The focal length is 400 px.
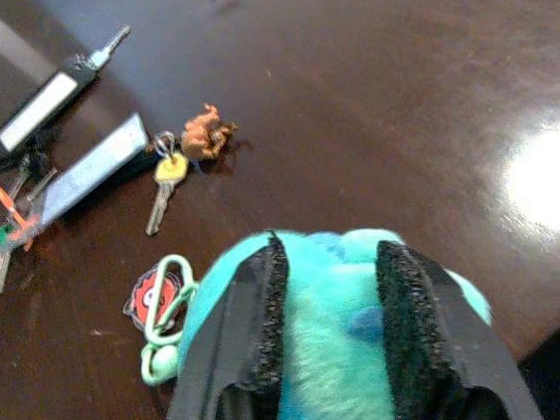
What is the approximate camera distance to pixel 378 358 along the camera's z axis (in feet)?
0.308

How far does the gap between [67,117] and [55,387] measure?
22.2cm

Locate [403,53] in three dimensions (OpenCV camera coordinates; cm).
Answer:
(6.1, -7.8, 19.9)

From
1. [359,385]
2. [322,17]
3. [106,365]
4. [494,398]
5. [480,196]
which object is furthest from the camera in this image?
[322,17]

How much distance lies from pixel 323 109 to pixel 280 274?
0.432 ft

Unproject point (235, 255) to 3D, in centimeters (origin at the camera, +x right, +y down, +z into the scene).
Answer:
(-1.4, 1.5, 13.2)

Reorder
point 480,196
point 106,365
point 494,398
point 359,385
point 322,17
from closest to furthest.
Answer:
point 494,398 → point 359,385 → point 480,196 → point 106,365 → point 322,17

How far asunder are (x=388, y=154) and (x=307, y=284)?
89 millimetres

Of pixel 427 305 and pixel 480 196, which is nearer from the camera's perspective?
pixel 427 305

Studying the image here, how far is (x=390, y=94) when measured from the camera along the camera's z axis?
18.9cm

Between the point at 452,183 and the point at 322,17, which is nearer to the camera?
the point at 452,183

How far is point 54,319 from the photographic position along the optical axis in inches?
8.75

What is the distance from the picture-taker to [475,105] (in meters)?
0.166

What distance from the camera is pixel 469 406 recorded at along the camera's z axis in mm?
66

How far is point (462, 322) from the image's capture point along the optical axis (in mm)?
75

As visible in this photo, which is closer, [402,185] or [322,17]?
[402,185]

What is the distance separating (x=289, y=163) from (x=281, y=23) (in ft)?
0.383

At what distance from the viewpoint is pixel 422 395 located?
0.072m

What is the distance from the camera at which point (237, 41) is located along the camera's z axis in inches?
10.82

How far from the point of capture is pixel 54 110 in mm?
341

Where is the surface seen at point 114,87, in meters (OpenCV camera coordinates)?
(-0.130, -0.096, 0.322)

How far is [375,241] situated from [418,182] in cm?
4.6
